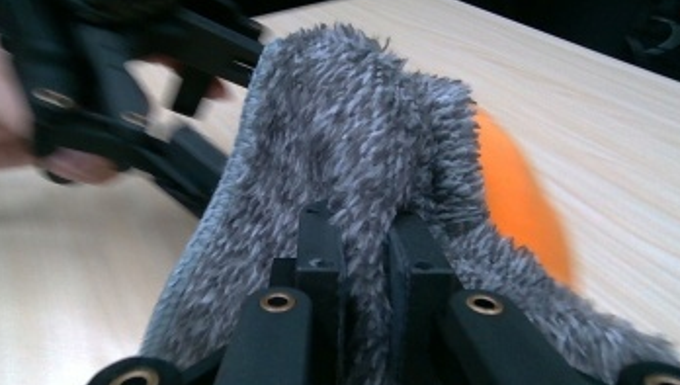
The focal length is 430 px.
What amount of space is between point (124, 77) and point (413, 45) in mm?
395

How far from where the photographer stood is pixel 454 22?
1.766 ft

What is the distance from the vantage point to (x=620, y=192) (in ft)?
0.993

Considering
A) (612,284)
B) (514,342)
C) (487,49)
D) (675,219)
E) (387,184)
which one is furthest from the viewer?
(487,49)

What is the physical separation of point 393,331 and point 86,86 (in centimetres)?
12.7

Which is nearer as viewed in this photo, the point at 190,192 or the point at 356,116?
the point at 356,116

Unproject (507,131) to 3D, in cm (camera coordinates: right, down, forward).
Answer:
(13.4, -4.9, 35.3)

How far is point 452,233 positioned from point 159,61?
6.38 inches

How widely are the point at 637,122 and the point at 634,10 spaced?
4.357ft

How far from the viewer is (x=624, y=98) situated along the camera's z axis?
40.3 cm

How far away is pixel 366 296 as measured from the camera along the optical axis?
81 mm

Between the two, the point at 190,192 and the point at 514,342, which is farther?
the point at 190,192

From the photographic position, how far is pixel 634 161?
330 millimetres

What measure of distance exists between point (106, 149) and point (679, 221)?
328mm

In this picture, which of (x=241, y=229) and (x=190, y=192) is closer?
(x=241, y=229)

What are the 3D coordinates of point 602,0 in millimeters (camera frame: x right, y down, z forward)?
(828, -605, 1406)

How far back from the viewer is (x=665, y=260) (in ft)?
0.841

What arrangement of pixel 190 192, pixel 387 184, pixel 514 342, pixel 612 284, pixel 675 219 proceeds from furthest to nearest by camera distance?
pixel 675 219 > pixel 612 284 > pixel 190 192 > pixel 387 184 > pixel 514 342

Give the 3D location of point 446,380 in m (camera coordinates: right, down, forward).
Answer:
(0.016, 0.029, 0.066)

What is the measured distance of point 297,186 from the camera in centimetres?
9.4

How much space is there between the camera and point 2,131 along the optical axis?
178mm

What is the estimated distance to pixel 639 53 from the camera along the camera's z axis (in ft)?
5.022
